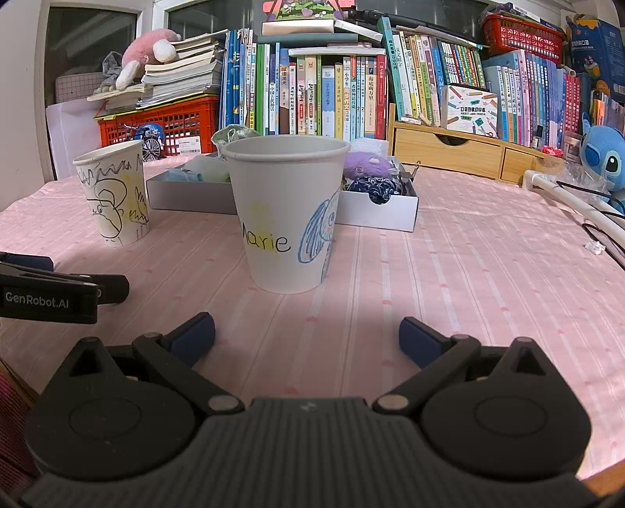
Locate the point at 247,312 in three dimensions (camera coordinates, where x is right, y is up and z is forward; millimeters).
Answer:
(-37, -37, 167)

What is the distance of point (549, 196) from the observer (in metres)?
0.406

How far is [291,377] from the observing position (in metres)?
0.127

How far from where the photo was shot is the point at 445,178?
1.532 ft

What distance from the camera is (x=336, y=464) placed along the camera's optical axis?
0.129 ft

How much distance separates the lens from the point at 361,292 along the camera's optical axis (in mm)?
185

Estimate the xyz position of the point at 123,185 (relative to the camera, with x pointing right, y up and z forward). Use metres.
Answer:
(-0.164, 0.057, 0.215)

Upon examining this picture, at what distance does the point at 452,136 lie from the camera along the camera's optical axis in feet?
1.649

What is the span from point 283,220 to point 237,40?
0.552 meters

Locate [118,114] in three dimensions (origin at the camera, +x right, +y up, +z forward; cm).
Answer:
(-46.9, 33.3, 54.7)

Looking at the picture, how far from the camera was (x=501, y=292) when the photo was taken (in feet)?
0.601

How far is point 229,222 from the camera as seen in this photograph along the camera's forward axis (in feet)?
0.908

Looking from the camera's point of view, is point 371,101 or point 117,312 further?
point 371,101

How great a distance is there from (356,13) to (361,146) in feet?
1.338

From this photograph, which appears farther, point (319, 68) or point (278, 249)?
point (319, 68)

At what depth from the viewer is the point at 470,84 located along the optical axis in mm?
499

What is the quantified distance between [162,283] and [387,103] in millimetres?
531

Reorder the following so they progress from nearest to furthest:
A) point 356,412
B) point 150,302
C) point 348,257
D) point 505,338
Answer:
point 356,412 → point 505,338 → point 150,302 → point 348,257

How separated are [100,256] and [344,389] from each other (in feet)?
0.777

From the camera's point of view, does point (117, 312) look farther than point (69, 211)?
No

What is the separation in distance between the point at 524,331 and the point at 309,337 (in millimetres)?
139

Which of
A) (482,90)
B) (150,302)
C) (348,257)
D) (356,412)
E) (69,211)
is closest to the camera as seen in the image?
(356,412)

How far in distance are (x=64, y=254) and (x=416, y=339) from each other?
312 millimetres
